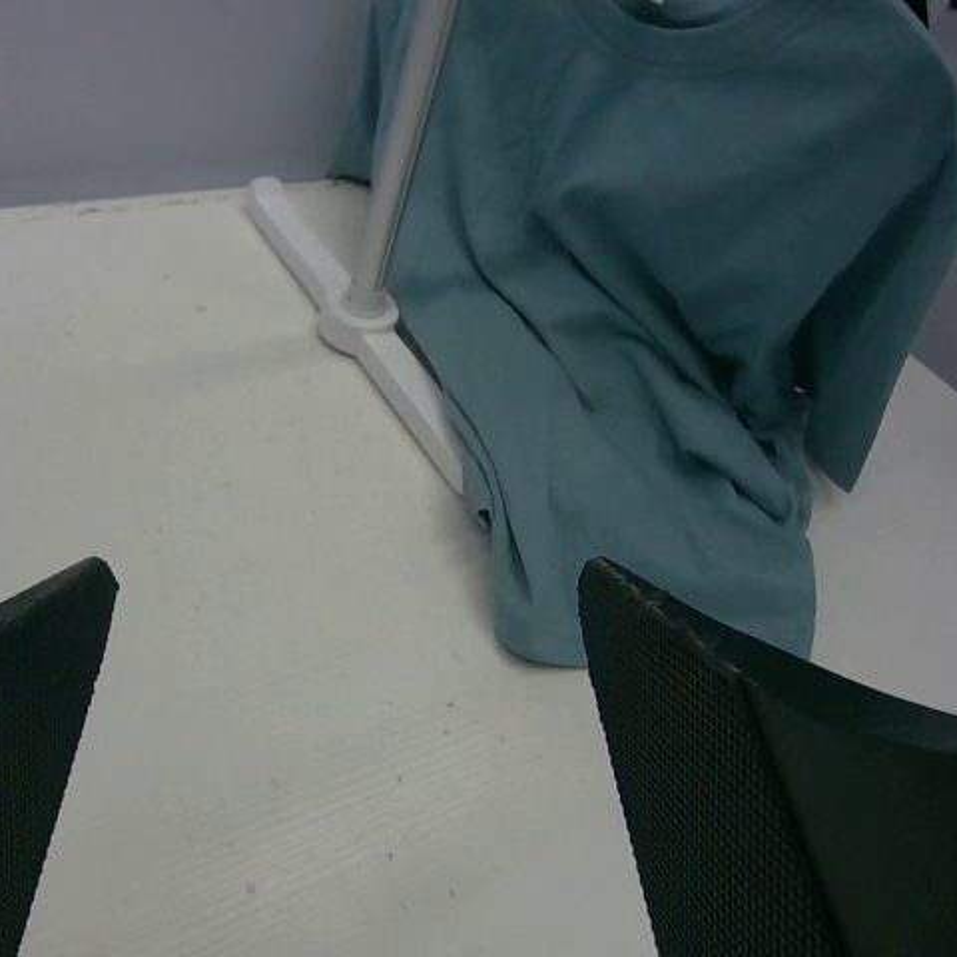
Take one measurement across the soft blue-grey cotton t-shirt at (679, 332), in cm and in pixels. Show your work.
Physical size ~ 33.4 cm
Edge pixels: (409, 332), (916, 332)
Size in pixels = 916 - 409 = 507 px
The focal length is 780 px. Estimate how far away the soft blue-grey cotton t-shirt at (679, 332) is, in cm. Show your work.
Distance = focal length * physical size / size in pixels = 780 * 33.4 / 507 = 51.4 cm
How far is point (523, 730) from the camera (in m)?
0.414
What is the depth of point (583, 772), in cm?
40.4
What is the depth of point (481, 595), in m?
0.467
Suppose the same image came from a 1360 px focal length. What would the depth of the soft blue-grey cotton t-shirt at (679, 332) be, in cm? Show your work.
Distance = focal length * physical size / size in pixels = 1360 * 33.4 / 507 = 89.6 cm
